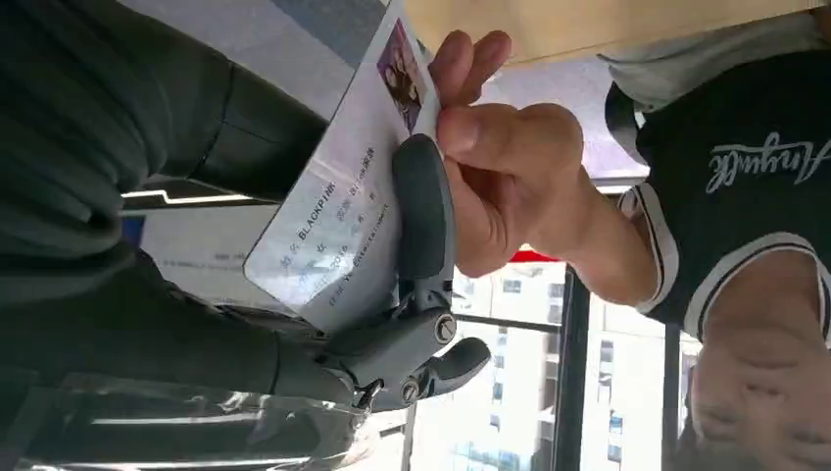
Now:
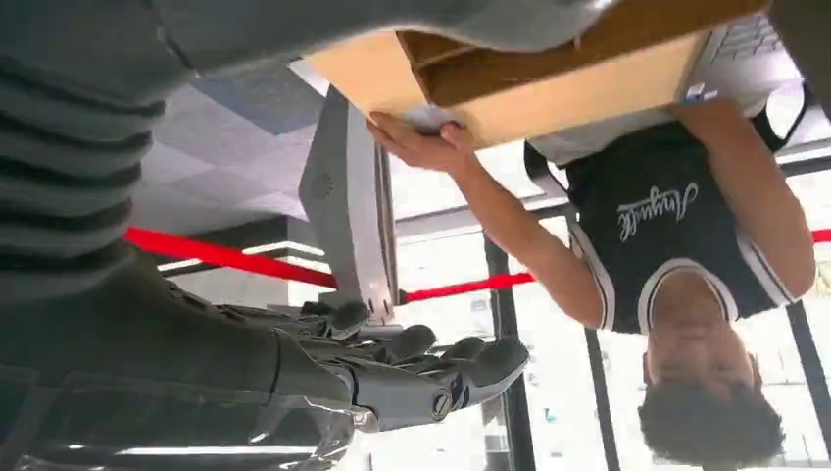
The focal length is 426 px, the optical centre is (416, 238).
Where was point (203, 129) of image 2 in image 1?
[289, 59]
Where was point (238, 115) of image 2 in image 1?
[321, 47]
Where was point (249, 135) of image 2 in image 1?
[332, 71]
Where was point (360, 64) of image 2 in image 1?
out of view
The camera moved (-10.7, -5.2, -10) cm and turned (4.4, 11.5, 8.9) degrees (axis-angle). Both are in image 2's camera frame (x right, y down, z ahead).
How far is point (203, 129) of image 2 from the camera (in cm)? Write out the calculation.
Match in image 1: (289, 59)
Lens distortion: small
With the camera's turn undone = (289, 59) rotated by (-4.4, -11.5, -8.9) degrees = (168, 112)
Parallax in x = 168 − 203 = -35 px
Pixels from centre = 168 − 416 = -248 px
Depth = (focal length × move right − pixels from centre × move ahead) / parallax = (426 × (-10.7) − (-248) × (-10)) / (-35) = (-4558.2 − 2480) / (-35) = -7038.2 / (-35) = 201.1 cm
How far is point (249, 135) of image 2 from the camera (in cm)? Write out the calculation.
Match in image 1: (332, 71)
Lens distortion: small
With the camera's turn undone = (332, 71) rotated by (-4.4, -11.5, -8.9) degrees = (218, 120)
Parallax in x = 218 − 249 = -31 px
Pixels from centre = 218 − 416 = -198 px
Depth = (focal length × move right − pixels from centre × move ahead) / parallax = (426 × (-10.7) − (-198) × (-10)) / (-31) = (-4558.2 − 1980) / (-31) = -6538.2 / (-31) = 210.9 cm
